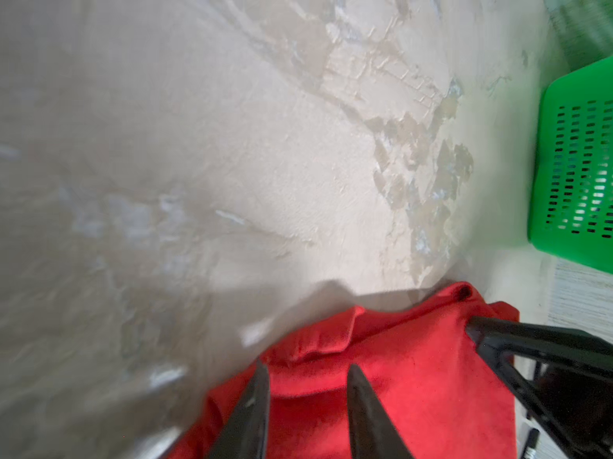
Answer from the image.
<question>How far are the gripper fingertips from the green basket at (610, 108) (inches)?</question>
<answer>Around 14.7 inches, I'd say.</answer>
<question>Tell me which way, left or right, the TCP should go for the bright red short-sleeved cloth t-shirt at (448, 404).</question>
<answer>For the bright red short-sleeved cloth t-shirt at (448, 404), it's right.</answer>
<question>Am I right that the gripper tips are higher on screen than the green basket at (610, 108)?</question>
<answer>No.</answer>
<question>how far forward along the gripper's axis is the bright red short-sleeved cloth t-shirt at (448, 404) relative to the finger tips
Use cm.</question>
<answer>4.9 centimeters or so.</answer>
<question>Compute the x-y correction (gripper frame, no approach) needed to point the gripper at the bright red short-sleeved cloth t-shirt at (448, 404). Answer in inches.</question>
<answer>To center the bright red short-sleeved cloth t-shirt at (448, 404) on the tool axis, the gripper moves 3.9 inches to the right and 3.8 inches down.</answer>
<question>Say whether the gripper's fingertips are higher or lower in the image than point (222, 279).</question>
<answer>In the image, the gripper's fingertips appear lower than point (222, 279).</answer>
